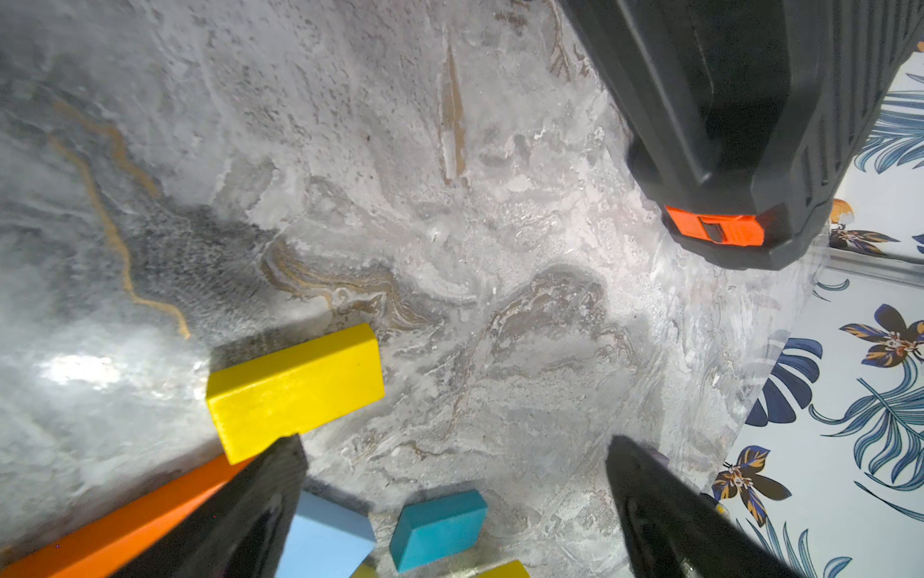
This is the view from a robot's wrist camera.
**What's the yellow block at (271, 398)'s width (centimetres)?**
About 3.3 centimetres.

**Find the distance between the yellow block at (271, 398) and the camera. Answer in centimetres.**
About 11.8 centimetres.

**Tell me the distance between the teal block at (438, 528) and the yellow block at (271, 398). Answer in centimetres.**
About 13.8 centimetres.

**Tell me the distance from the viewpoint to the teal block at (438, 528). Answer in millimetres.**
About 194 millimetres.

